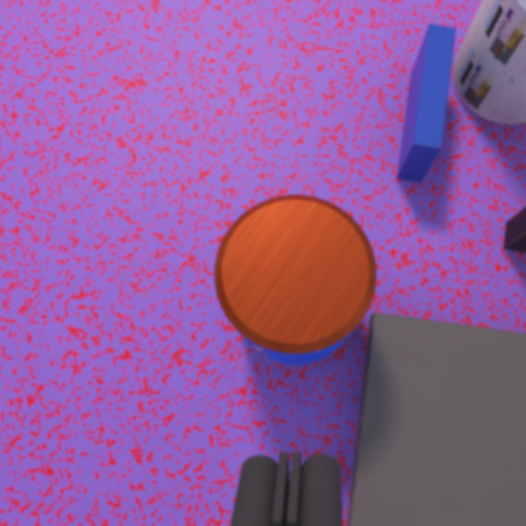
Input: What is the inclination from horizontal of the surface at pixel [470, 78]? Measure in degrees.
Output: 90 degrees
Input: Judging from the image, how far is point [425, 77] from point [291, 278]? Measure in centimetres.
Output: 16.2 centimeters
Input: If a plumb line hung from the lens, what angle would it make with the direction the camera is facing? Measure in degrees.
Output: 13 degrees
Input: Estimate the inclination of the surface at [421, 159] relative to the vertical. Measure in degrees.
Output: 0 degrees
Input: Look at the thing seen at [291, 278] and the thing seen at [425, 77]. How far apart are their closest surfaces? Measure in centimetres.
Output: 7.2 centimeters
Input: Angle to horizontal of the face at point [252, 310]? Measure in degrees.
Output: 0 degrees
